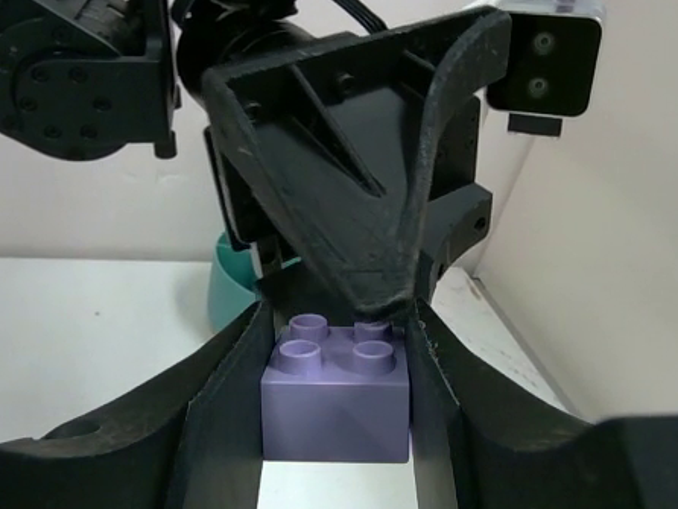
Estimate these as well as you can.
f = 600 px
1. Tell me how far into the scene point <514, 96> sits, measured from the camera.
242 mm
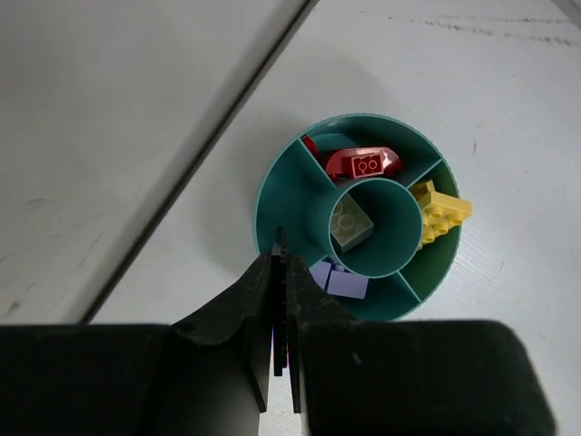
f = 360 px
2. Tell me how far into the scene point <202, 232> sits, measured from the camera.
320 mm
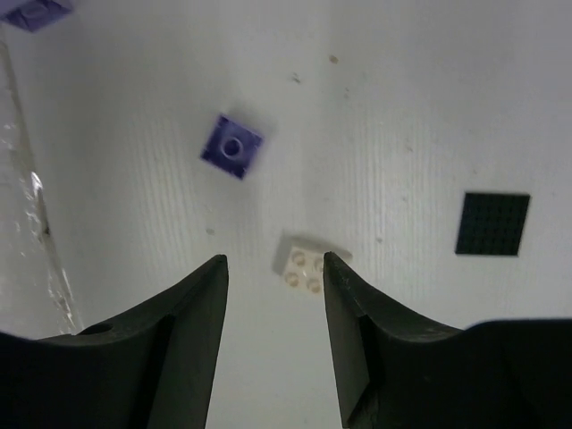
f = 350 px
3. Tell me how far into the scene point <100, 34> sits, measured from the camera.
219 mm
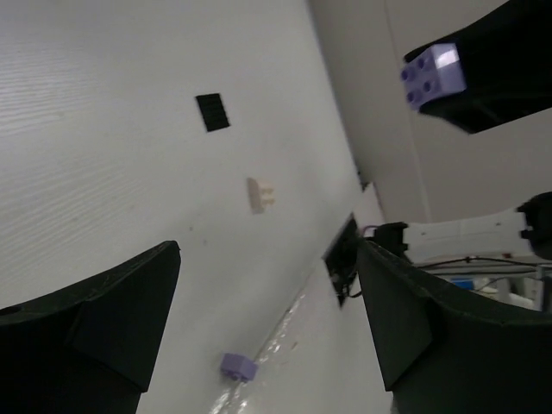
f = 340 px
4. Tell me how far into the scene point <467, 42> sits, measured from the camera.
220 mm
